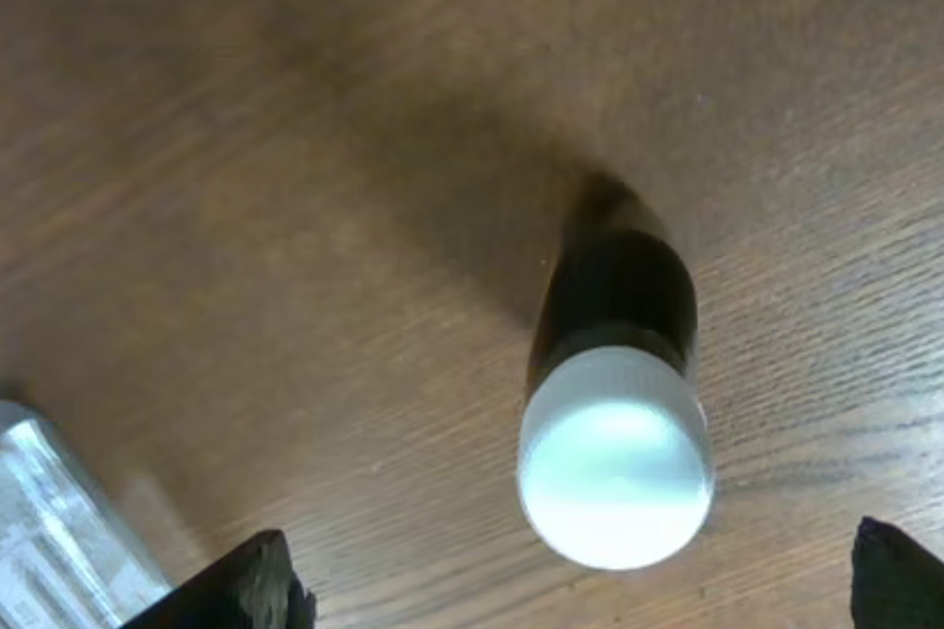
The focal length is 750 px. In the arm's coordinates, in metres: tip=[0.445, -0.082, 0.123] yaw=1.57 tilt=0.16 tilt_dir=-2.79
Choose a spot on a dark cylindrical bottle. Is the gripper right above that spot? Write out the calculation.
Dark cylindrical bottle: at (613, 448)
Where the gripper would land: (549, 506)
Offset right in the picture: about 0.009 m
Offset up in the picture: about 0.010 m
Picture right, in the arm's axes = (cos(yaw), sin(yaw)) = (cos(1.57), sin(1.57)) = (0.001, 1.000)
Picture up, in the arm's axes = (-sin(yaw), cos(yaw)) = (-1.000, 0.001)
Move = offset right * picture right + offset up * picture up = 0.009 * (0.001, 1.000) + 0.010 * (-1.000, 0.001) = (-0.010, 0.009) m
Target = tip + move = (0.445, -0.082) + (-0.010, 0.009) = (0.435, -0.073) m
Distance to move = sqrt((-0.010)^2 + 0.009^2) = 0.013 m
Lined up (within 0.02 m)? 0.013 < 0.02, so yes
